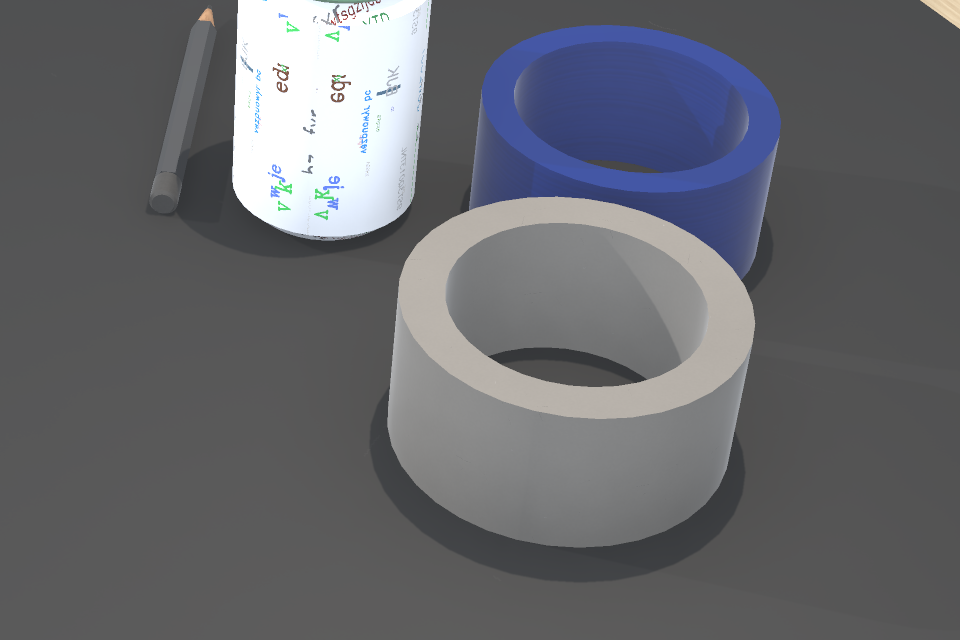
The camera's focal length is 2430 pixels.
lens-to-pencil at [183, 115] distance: 821 mm
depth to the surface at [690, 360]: 679 mm
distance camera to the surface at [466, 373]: 665 mm
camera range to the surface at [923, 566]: 692 mm
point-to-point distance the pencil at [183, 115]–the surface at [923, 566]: 296 mm
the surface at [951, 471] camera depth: 725 mm
